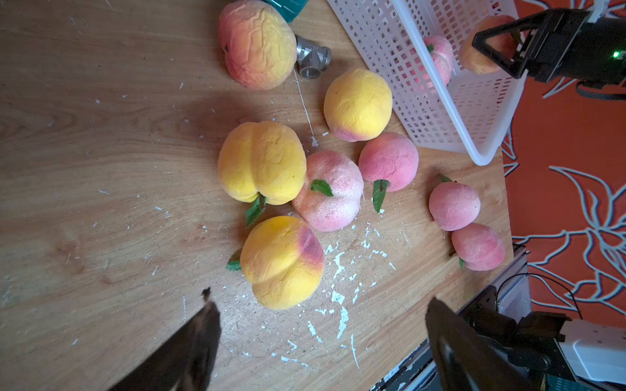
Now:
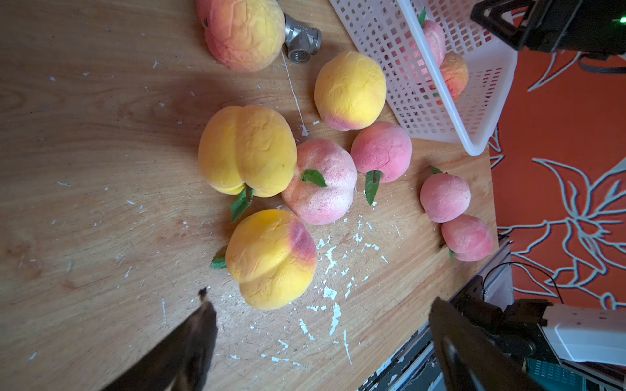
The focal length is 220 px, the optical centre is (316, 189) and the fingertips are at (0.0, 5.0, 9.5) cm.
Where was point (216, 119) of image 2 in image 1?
[234, 135]
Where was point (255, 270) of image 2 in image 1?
[267, 273]
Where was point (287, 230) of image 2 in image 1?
[296, 236]
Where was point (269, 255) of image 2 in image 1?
[280, 258]
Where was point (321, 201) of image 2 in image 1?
[328, 209]
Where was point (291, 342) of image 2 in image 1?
[300, 343]
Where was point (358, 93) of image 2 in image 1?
[365, 107]
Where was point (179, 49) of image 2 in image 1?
[202, 71]
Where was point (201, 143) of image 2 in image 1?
[220, 156]
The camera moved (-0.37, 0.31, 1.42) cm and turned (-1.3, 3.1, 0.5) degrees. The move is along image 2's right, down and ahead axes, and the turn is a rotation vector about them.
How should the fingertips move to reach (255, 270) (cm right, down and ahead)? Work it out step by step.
Match in image 1: (267, 273)
Lens distortion: small
Without the rotation = (267, 273) rotated by (1.3, -3.1, -0.5) degrees = (256, 269)
Shift in x = 256 − 255 = 1 px, too small to triangulate
Depth ≈ 17.0 cm
Right of the camera ≈ -4.7 cm
Down from the camera ≈ 5.9 cm
From the fingertips = (right, down, depth) − fingertips = (-4.7, 5.9, 17.0) − (0.0, 5.0, 9.5) = (-4.7, 0.9, 7.5) cm
Between the fingers? no
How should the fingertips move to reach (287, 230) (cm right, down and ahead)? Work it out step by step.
Match in image 1: (296, 236)
Lens distortion: small
Without the rotation = (296, 236) rotated by (1.3, -3.1, -0.5) degrees = (284, 231)
Shift in x = 284 − 287 = -3 px, too small to triangulate
Depth ≈ 18.2 cm
Right of the camera ≈ -2.4 cm
Down from the camera ≈ 3.2 cm
From the fingertips = (right, down, depth) − fingertips = (-2.4, 3.2, 18.2) − (0.0, 5.0, 9.5) = (-2.4, -1.8, 8.7) cm
Between the fingers? no
